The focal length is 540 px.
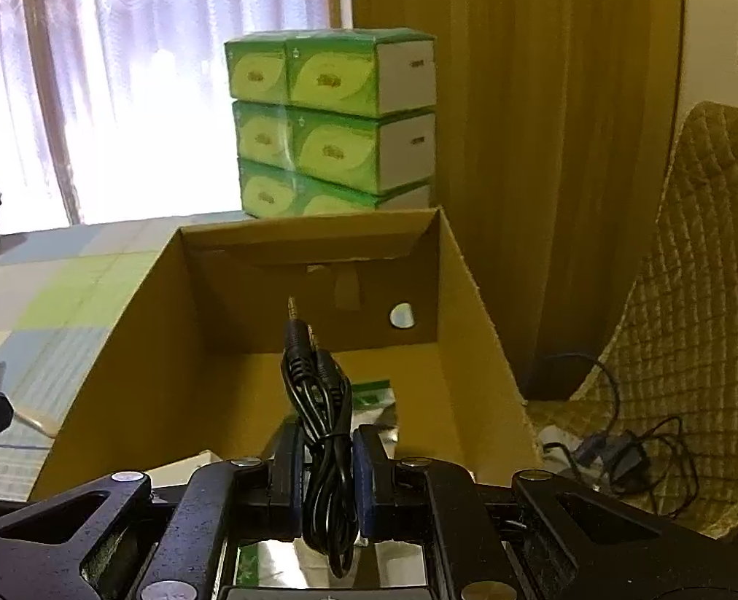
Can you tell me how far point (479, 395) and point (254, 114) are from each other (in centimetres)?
47.8

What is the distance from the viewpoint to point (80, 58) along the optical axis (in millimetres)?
1303

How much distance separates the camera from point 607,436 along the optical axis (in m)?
0.71

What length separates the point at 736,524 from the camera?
18.89 inches

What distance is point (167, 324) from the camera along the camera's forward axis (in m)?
0.38

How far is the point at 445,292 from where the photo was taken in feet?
1.37

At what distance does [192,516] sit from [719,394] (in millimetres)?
666

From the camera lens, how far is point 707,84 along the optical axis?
64.0cm

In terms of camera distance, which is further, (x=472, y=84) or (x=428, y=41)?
(x=472, y=84)

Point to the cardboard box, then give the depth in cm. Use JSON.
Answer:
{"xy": [483, 328], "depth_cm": 29.7}

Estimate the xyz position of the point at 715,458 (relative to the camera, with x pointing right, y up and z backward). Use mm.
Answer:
(422, -186, -550)

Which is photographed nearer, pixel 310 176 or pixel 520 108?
pixel 310 176

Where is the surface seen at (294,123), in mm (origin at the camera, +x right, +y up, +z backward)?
(-81, 199, -596)

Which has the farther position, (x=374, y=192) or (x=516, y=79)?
(x=516, y=79)

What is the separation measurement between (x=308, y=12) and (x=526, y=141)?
87.5 centimetres

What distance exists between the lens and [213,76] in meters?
1.39

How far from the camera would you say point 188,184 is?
1538 mm

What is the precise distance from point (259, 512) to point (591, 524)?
0.06m
